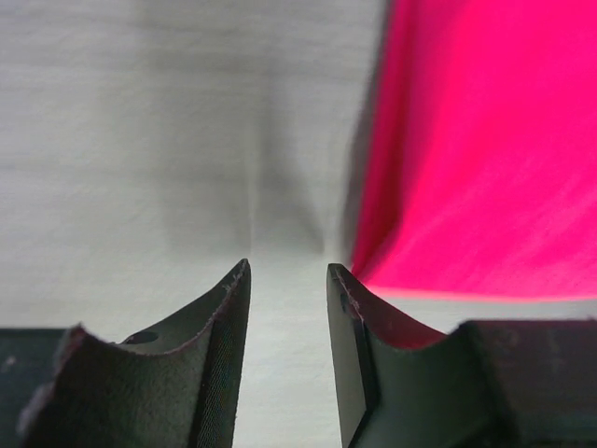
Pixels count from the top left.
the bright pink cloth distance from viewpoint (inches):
5.6
